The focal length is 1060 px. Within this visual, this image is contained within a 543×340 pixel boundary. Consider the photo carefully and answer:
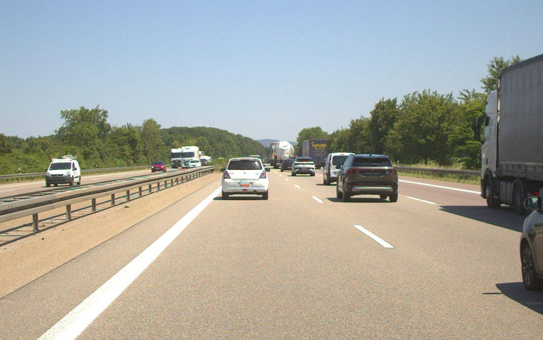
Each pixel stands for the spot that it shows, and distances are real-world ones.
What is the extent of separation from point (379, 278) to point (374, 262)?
2.07 metres

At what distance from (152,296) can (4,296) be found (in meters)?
1.63

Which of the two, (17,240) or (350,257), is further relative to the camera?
(17,240)

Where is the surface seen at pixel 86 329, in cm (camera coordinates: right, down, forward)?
(-164, 141, 947)

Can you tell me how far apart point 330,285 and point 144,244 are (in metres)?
6.60

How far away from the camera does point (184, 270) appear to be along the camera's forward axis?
14.3 metres

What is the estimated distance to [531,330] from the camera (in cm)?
951

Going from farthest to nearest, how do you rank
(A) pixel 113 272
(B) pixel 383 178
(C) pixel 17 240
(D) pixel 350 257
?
(B) pixel 383 178
(C) pixel 17 240
(D) pixel 350 257
(A) pixel 113 272

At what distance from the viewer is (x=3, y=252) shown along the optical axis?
55.9ft

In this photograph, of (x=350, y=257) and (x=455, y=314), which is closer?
(x=455, y=314)

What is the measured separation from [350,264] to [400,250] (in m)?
2.59

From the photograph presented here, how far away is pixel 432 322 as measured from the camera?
994 cm

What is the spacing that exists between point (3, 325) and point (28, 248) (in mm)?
8346

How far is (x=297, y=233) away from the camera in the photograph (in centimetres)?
2133

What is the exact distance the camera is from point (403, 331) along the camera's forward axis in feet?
31.0

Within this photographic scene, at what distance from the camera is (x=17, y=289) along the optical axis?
12.3 metres

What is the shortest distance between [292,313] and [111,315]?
5.78ft

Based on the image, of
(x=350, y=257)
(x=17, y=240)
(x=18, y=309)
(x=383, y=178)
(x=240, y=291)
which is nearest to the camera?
(x=18, y=309)

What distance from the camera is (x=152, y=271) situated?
46.5ft

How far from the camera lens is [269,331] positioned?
939cm

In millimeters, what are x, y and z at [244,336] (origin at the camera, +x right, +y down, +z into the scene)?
(-227, 1409, 9063)

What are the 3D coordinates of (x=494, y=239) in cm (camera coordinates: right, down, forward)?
(416, 128, 1990)
